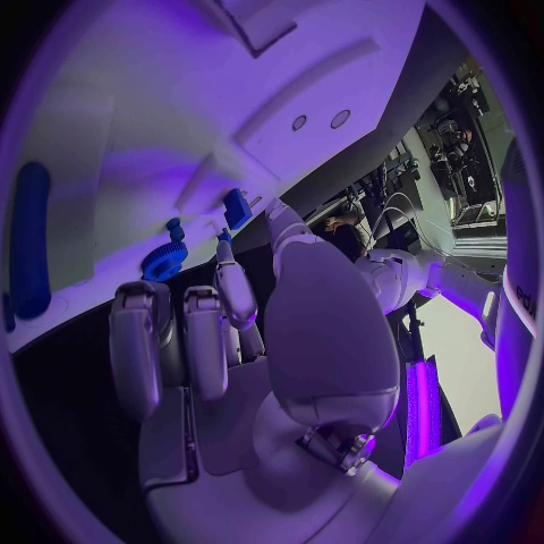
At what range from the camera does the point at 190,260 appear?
251 mm

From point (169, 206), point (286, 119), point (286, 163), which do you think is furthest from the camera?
point (286, 163)

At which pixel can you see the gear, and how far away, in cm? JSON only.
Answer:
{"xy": [168, 255], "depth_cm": 15.1}

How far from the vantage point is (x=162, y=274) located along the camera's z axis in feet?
0.517

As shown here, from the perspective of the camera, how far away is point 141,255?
0.128 meters

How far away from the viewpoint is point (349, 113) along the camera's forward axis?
10.1cm

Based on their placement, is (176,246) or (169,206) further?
(176,246)

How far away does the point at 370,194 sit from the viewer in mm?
617

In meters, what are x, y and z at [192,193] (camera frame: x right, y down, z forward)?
(-0.058, -0.048, 0.101)

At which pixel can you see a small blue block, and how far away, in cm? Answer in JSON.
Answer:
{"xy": [235, 207], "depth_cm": 12.8}

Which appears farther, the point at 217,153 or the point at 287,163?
the point at 287,163

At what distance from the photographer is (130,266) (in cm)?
13.0

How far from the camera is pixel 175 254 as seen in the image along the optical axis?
0.159 m

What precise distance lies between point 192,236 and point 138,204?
102 millimetres

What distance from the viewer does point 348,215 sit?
149.8cm

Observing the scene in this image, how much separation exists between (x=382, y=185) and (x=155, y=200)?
2.688 feet

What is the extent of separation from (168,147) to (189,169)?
0.081 ft

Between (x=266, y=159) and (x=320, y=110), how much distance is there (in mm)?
54

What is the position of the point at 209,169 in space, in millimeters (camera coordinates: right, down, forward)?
(-41, -57, 92)
